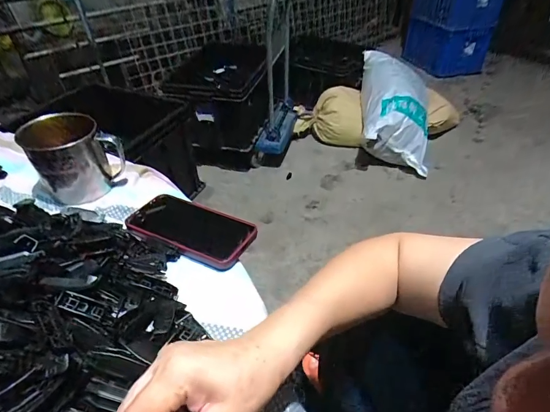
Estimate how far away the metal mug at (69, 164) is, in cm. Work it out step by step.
Opposite edges: (47, 114), (103, 196)
Real span ≈ 13.2 cm
Span in the image = √((103 − 47)² + (196 − 114)²) = 99 px
Focal length ≈ 360 px
Distance = focal length × real span / span in the image = 360 × 13.2 / 99 = 48.0 cm
